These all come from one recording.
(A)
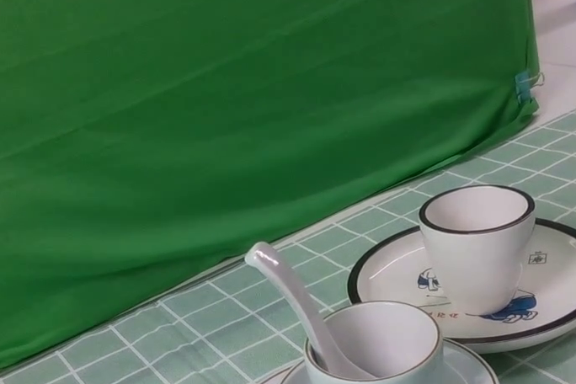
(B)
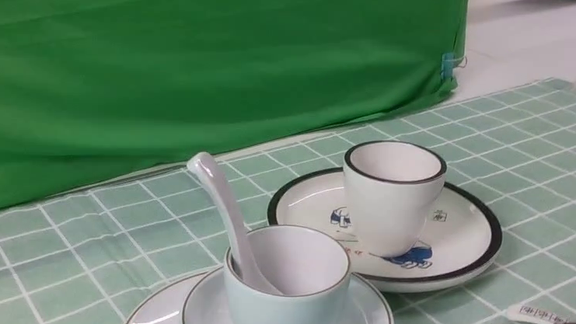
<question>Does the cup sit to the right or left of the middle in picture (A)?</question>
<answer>right</answer>
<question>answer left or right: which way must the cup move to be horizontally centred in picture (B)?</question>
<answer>left</answer>
